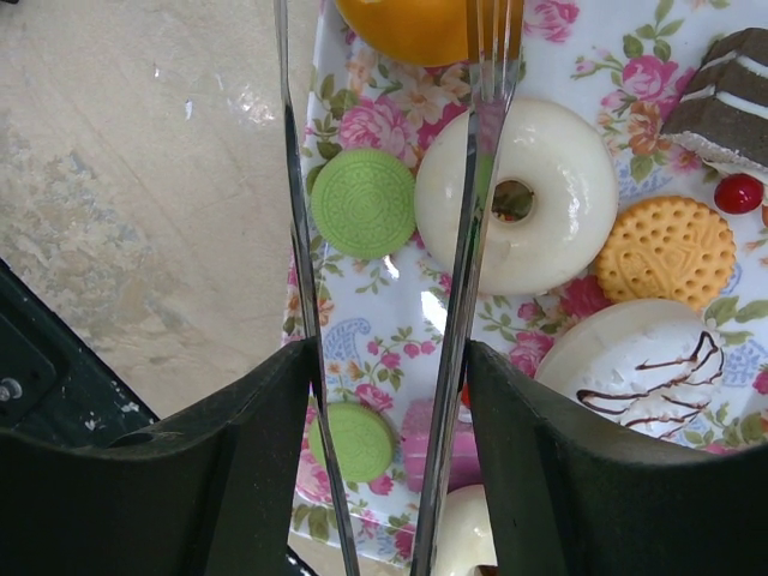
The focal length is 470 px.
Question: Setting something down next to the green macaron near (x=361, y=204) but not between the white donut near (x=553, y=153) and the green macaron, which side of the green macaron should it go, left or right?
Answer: left

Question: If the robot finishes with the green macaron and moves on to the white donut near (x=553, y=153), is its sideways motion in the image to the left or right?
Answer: right

